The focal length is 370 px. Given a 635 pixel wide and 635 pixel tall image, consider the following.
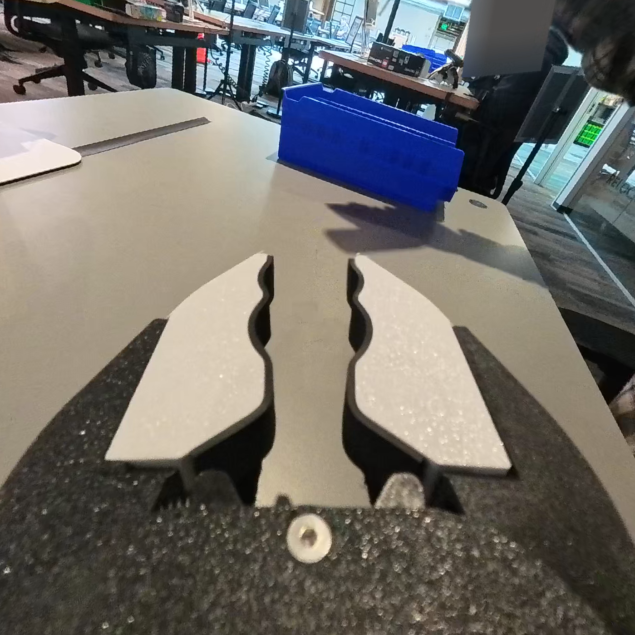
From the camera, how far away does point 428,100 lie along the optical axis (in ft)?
5.27

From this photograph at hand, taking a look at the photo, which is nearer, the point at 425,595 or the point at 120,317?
the point at 425,595

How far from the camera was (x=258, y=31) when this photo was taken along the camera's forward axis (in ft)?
9.70

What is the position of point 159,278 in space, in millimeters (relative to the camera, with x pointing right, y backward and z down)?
(-126, -287, -33)

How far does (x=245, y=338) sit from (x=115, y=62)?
5167 millimetres

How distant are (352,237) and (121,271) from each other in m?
0.25

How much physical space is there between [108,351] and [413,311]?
0.20 meters

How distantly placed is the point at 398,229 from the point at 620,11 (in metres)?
0.30

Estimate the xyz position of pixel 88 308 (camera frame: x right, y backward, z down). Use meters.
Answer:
(-0.155, -0.246, -0.008)

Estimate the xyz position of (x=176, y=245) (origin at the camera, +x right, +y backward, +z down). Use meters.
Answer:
(-0.128, -0.326, -0.068)

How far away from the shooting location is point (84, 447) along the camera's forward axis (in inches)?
2.57

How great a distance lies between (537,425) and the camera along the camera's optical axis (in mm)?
73

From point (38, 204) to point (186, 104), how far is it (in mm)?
496

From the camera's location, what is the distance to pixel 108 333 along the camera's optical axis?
0.772 feet

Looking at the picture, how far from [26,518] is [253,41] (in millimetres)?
4015

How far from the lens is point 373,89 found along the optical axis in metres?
1.64

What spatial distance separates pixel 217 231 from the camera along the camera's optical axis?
36.2 centimetres

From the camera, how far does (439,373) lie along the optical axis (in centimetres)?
8.2

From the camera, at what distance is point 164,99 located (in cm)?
67.5

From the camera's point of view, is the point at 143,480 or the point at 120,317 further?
the point at 120,317
